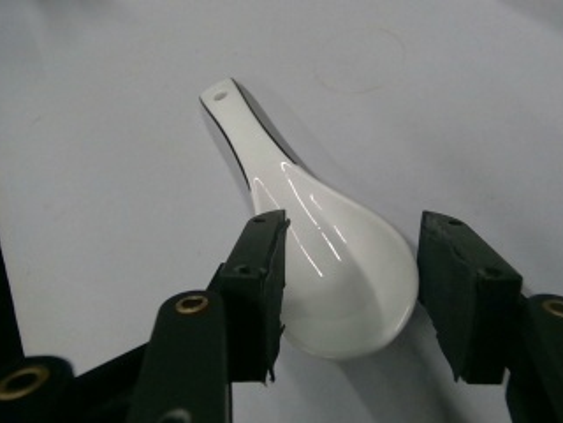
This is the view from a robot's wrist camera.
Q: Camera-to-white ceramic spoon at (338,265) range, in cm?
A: 9.5 cm
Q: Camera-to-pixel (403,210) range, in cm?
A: 12.4 cm
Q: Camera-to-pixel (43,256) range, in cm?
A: 16.2 cm
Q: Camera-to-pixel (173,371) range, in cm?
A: 5.3 cm
